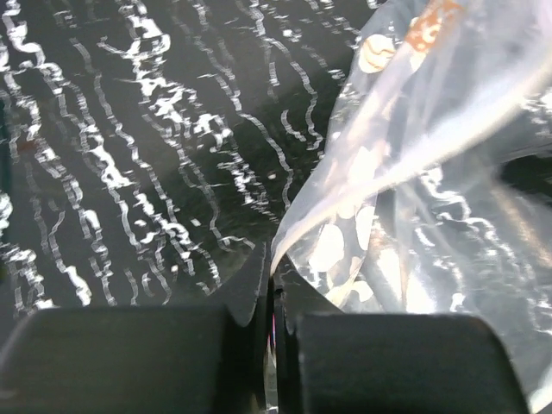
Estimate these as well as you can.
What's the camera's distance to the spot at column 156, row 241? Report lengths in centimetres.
39.4 centimeters.

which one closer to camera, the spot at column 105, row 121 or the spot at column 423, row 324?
The spot at column 423, row 324.

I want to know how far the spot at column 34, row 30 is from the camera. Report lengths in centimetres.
42.5 centimeters.

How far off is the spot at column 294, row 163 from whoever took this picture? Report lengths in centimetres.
37.2 centimeters.

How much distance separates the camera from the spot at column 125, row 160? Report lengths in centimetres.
40.2 centimeters.

